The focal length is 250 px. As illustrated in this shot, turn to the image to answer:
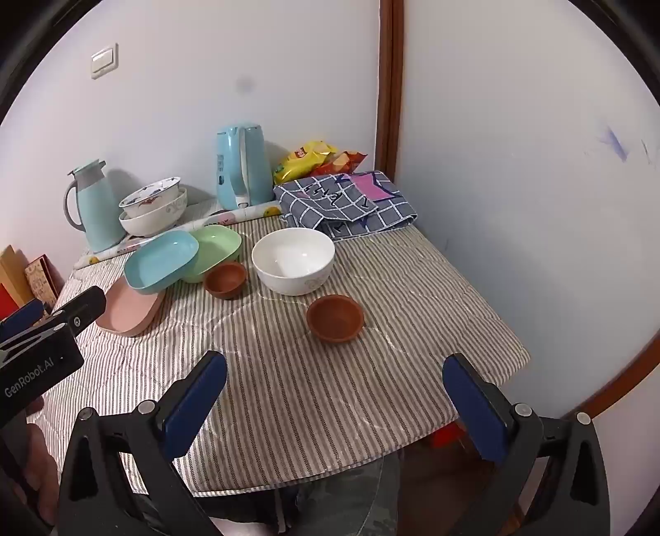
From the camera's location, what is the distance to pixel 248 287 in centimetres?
39.1

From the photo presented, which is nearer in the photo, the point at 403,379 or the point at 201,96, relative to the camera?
the point at 403,379

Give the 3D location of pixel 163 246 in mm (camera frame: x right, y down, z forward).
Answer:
(-325, -65, 399)

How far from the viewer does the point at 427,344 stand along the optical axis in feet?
1.04

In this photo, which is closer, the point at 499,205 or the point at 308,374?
the point at 308,374

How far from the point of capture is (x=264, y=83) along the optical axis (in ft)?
1.65

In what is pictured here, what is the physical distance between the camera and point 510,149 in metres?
0.34

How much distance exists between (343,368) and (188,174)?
0.65m

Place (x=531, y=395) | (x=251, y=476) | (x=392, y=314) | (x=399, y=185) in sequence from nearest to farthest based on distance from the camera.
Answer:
(x=251, y=476)
(x=392, y=314)
(x=531, y=395)
(x=399, y=185)

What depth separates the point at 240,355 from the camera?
0.30 m

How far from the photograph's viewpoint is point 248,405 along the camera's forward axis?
9.92 inches

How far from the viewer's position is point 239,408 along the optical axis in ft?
0.81

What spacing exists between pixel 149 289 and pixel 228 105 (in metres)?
0.52

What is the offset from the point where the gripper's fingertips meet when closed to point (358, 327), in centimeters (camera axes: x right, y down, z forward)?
(2.7, 2.1, 17.4)

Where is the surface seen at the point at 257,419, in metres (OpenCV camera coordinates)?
(-0.086, 0.152, 0.241)

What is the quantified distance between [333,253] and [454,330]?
0.21 metres

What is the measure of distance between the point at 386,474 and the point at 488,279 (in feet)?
1.46

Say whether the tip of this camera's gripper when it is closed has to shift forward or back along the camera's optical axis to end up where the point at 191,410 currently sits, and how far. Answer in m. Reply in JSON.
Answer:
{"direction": "back", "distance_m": 0.058}

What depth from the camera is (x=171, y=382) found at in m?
0.26

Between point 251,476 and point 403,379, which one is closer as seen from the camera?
point 251,476

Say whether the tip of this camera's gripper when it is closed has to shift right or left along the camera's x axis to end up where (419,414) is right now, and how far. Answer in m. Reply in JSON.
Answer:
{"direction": "right", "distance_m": 0.094}

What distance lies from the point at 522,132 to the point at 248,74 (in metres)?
0.65

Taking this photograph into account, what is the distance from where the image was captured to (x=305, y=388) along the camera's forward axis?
272 millimetres

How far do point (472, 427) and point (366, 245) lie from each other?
42.4 centimetres

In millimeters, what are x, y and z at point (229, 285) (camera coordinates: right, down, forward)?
(-170, 8, 382)

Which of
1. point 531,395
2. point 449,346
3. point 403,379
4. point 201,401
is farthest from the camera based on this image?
point 531,395

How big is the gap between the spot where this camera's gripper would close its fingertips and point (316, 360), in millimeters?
182
